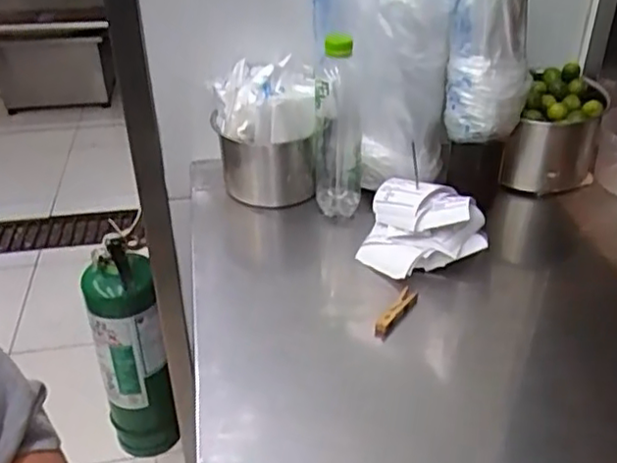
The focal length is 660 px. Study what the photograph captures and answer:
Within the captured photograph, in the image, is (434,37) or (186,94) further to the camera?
(186,94)

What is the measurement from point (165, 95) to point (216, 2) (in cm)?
16.4

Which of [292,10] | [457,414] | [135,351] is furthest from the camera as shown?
[135,351]

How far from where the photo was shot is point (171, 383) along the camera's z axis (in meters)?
1.193

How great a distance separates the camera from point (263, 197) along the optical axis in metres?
0.862

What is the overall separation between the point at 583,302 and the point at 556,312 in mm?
36

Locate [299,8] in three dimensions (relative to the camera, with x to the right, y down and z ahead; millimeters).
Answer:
(-11, -271, 804)

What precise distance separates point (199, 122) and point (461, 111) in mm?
383

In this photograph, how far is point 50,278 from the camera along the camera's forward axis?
2.118 metres

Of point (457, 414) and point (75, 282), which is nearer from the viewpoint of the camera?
point (457, 414)

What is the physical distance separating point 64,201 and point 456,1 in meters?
1.949

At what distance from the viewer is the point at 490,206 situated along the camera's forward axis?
904mm

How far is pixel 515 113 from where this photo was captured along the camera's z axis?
786 mm

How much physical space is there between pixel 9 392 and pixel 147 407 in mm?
934

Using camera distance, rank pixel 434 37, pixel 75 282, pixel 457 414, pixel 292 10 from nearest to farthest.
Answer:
1. pixel 457 414
2. pixel 434 37
3. pixel 292 10
4. pixel 75 282

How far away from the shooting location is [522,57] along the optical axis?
742 millimetres

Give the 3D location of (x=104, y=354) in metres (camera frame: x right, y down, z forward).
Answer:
(-0.357, 0.216, 1.176)

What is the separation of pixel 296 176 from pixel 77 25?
212.2cm

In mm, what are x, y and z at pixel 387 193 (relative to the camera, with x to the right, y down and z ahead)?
(96, -46, 796)

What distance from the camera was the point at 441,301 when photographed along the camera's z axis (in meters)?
0.767

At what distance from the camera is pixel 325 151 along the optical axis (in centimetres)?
86.5

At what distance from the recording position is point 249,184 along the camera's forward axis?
85.8 centimetres

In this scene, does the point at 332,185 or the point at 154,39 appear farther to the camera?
the point at 154,39
